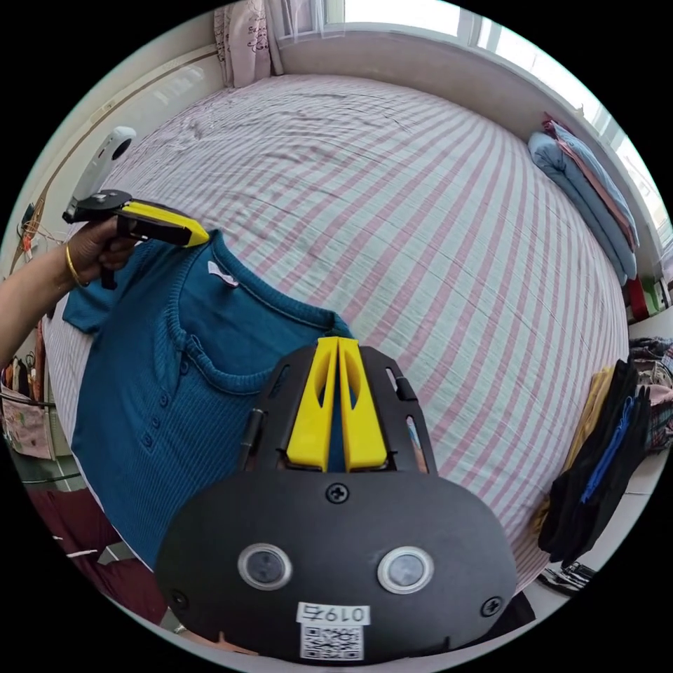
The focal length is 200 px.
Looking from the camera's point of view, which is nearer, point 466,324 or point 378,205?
point 466,324

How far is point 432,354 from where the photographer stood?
182mm

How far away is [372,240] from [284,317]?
5.17 inches

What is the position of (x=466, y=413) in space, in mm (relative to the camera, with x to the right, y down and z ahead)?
(132, 73, 171)

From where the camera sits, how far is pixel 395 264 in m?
0.20

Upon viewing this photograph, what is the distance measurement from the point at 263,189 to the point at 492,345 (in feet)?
1.22

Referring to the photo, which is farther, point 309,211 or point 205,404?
point 309,211

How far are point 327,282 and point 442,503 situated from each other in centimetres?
19.6

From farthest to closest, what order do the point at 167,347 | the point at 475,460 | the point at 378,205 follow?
the point at 378,205, the point at 167,347, the point at 475,460

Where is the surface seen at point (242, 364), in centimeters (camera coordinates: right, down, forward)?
(-9.7, 2.3, 18.3)

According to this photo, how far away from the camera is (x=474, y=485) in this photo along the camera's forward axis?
0.15 metres

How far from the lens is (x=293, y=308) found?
188mm

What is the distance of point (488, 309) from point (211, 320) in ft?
1.05

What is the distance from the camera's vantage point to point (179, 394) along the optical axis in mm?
175

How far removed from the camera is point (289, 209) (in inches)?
8.57

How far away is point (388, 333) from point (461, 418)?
119 millimetres

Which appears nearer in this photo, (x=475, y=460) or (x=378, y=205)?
(x=475, y=460)

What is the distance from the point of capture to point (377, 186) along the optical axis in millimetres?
223

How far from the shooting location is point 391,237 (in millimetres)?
206

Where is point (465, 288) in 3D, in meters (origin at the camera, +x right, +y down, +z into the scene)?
(0.145, -0.062, 0.195)

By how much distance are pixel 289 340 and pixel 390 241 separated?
15.8 centimetres

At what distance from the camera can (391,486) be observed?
0.150 ft

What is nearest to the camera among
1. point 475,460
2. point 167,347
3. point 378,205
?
point 475,460
